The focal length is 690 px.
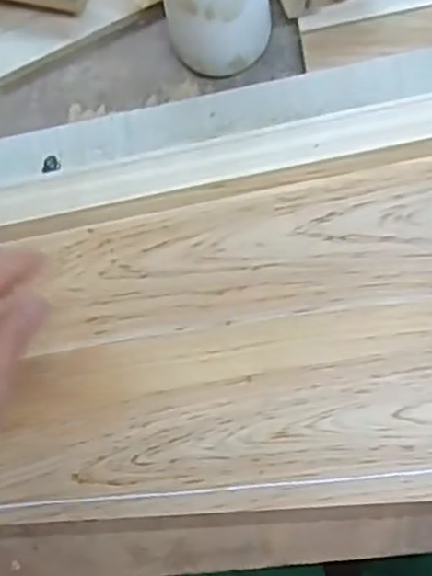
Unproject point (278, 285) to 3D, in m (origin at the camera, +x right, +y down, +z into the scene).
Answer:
(0.039, 0.000, 0.425)

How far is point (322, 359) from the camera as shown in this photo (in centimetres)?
41.8

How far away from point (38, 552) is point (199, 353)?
0.529 feet

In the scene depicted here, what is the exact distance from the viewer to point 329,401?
41.3 centimetres

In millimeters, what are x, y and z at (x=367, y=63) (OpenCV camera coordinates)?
(93, -136, 438)

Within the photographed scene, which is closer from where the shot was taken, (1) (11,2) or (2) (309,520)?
(2) (309,520)

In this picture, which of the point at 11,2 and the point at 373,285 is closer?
the point at 373,285

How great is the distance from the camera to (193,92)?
46.3cm

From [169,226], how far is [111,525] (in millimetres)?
189

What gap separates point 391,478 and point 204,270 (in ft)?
0.55

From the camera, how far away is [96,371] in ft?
1.41

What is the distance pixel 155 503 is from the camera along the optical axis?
1.356ft

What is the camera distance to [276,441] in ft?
1.34

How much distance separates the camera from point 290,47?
17.93 inches

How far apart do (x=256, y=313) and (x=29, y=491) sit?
0.588 ft

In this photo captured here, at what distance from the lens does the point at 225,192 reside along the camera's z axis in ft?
1.41

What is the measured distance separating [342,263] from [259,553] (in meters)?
0.18

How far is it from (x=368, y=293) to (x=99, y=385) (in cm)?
17.6

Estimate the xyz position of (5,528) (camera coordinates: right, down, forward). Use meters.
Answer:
(-0.133, 0.153, 0.425)

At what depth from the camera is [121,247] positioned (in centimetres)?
43.7
